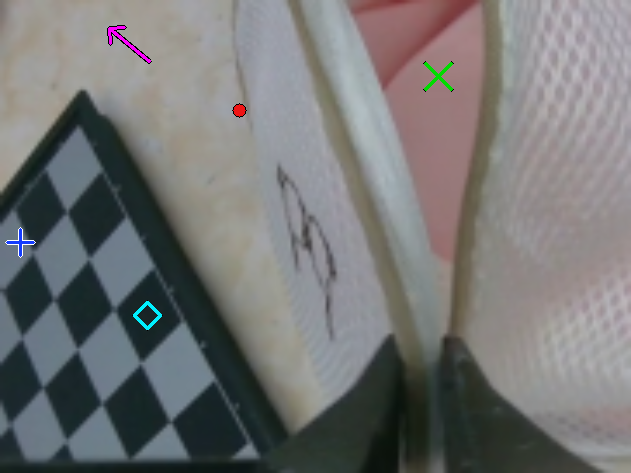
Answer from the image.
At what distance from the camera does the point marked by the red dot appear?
358 mm
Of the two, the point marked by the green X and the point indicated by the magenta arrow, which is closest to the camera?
the point marked by the green X
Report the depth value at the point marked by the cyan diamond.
348 mm
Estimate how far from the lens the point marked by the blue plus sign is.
418 mm
